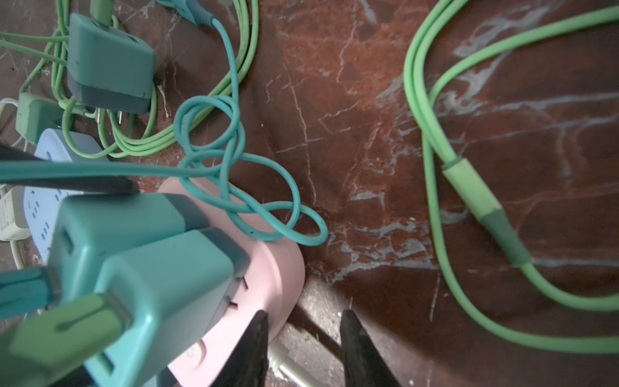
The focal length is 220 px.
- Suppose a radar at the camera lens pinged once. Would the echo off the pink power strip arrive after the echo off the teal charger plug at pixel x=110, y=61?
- No.
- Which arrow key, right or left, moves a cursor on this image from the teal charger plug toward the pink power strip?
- Right.
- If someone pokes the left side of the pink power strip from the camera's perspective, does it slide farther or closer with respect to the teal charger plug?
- Farther.
